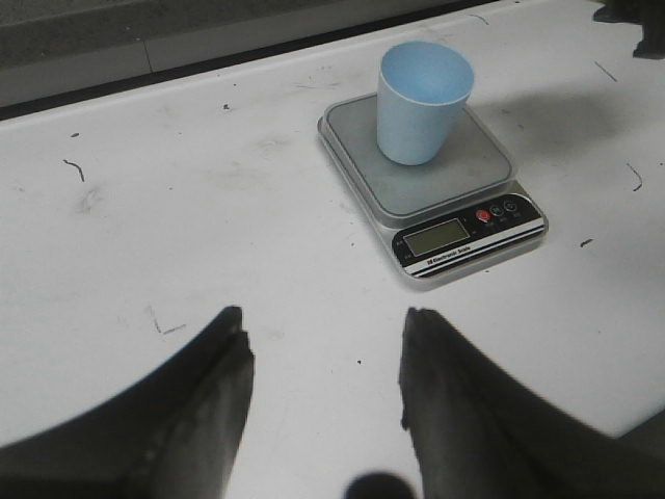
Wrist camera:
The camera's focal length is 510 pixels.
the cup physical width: 6.6cm.
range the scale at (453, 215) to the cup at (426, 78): 11.9cm.
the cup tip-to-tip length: 10.1cm.
